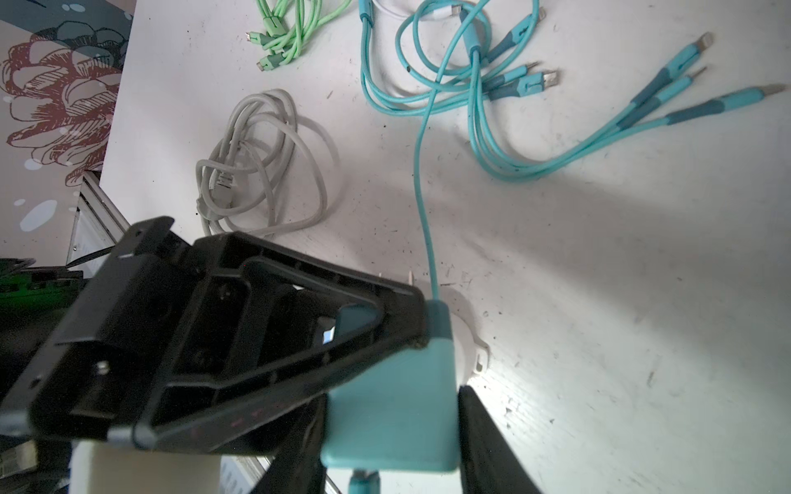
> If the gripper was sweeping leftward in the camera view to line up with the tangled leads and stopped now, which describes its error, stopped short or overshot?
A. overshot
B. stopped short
A
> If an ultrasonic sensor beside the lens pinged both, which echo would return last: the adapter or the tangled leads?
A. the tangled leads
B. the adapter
A
